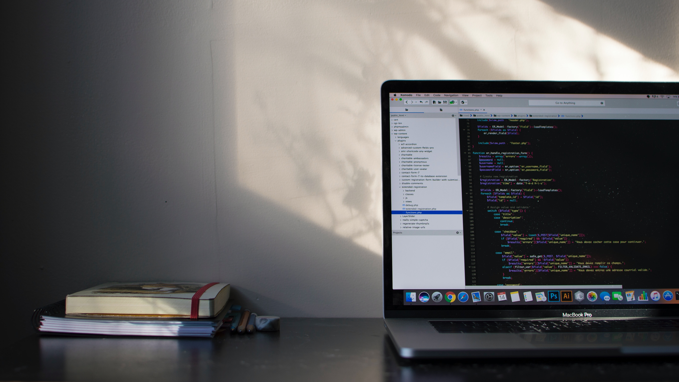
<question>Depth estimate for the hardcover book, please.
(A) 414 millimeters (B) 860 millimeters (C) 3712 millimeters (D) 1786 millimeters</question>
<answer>A</answer>
